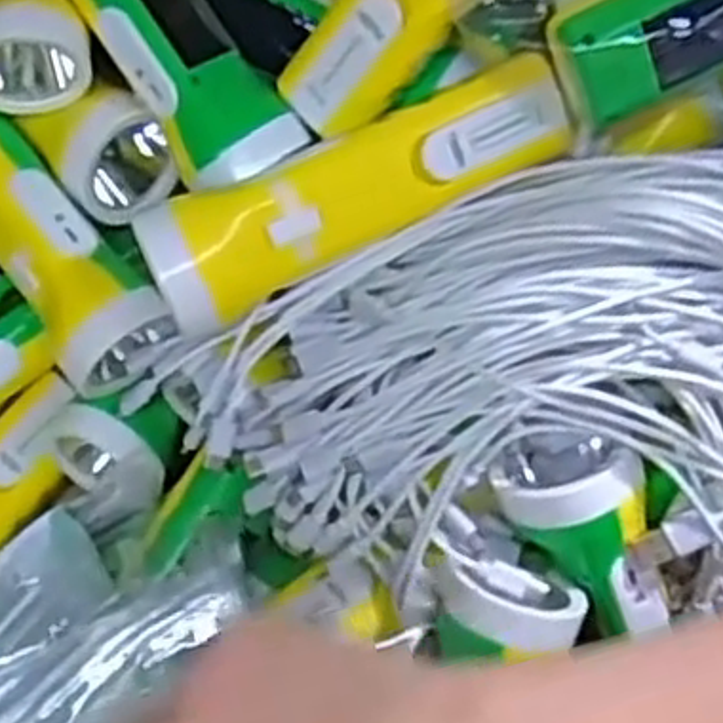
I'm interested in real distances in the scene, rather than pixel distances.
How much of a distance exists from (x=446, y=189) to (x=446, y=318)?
0.051m

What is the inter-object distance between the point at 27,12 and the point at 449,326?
20.8 cm

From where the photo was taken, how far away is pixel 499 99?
18.11 inches

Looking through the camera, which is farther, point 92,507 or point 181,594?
point 92,507

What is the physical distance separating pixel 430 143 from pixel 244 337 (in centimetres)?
10.0

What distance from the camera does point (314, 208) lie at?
0.448m

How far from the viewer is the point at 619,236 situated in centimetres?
43.5

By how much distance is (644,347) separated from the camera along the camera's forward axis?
0.430 m

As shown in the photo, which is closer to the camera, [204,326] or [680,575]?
[204,326]

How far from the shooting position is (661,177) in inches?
17.16

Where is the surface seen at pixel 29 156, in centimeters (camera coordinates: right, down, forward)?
(-13.8, -8.6, 49.7)

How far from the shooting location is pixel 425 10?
1.480 ft

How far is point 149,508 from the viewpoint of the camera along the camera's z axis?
50.3 centimetres

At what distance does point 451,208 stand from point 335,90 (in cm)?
6.5

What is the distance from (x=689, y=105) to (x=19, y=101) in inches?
10.35

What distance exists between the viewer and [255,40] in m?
0.508

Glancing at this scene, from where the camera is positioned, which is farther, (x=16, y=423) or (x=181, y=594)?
(x=16, y=423)

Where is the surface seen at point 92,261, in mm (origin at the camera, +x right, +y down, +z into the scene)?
(-108, -40, 481)

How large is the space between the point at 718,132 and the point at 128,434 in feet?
0.848

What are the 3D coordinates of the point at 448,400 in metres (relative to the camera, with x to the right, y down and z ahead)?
(0.030, 0.014, 0.440)

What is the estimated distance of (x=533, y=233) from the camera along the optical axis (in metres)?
0.443
